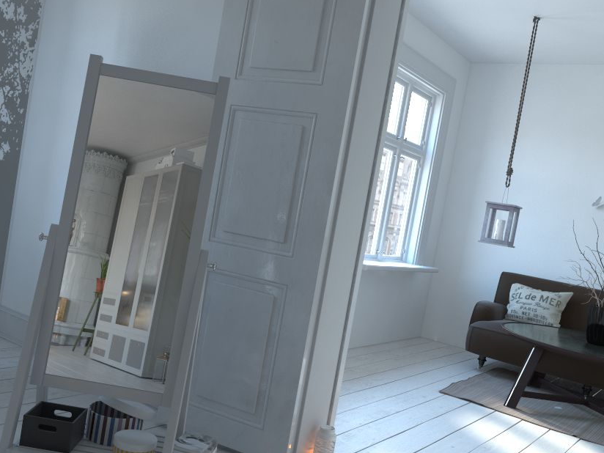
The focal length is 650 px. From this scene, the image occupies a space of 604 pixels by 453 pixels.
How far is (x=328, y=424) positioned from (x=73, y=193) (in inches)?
61.3

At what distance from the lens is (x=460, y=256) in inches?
257

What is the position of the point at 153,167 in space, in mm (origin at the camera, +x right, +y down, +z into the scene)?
(-508, -202, 2214)

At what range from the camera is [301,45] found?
8.92 ft

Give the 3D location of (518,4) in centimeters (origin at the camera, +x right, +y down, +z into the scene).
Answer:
(157, -161, 482)

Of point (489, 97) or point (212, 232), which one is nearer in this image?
point (212, 232)

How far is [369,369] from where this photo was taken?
4.82 metres

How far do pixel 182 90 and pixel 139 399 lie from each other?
106cm

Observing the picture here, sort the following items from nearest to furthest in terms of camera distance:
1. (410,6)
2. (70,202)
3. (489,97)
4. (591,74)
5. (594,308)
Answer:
(70,202)
(594,308)
(410,6)
(591,74)
(489,97)

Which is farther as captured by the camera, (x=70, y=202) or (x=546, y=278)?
(x=546, y=278)

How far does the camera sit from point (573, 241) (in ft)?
19.5

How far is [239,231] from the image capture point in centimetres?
280

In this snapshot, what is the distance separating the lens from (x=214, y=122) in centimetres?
222

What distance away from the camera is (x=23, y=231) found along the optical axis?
3.93 m

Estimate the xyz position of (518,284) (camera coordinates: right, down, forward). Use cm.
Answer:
(194, 52, 587)

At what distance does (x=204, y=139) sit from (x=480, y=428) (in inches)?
101

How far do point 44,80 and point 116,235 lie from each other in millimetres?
2161

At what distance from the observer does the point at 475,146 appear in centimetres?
652

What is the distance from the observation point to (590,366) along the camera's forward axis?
193 inches

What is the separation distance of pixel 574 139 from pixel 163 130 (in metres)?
4.83

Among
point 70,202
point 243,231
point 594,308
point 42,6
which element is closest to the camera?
point 70,202

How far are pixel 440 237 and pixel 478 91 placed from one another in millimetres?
1501

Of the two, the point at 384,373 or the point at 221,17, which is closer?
the point at 221,17
